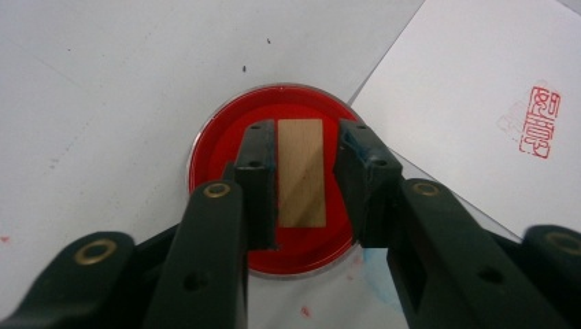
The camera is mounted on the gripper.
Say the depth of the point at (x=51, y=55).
14.4 cm, roughly.
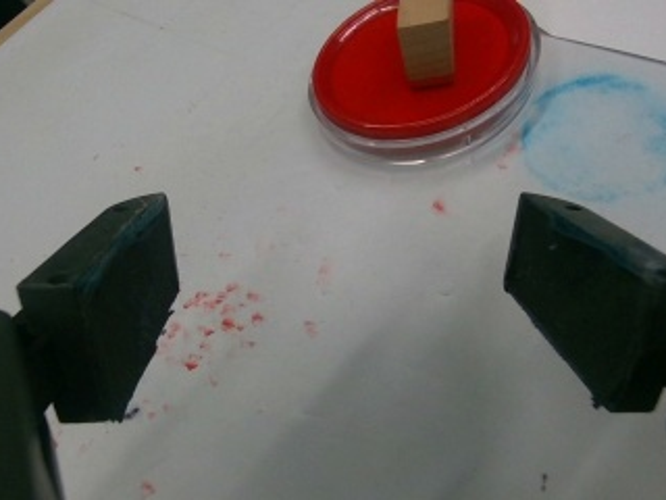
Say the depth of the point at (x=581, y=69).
15.2 cm, roughly.
